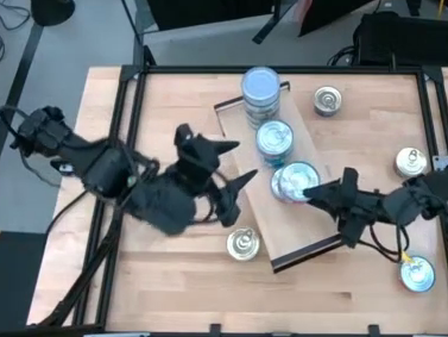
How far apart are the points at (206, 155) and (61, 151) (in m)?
0.216
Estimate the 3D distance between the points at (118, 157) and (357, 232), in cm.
43.6
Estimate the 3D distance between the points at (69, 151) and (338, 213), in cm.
50.6
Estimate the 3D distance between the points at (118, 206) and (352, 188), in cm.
38.7
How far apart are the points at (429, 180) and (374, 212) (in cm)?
12.1
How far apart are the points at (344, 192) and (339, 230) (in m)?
0.170
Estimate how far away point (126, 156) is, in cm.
53.9
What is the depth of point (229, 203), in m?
0.571
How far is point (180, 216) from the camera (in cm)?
49.2
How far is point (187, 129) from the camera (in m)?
0.625
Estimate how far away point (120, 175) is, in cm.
52.5
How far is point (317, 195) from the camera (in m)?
0.748
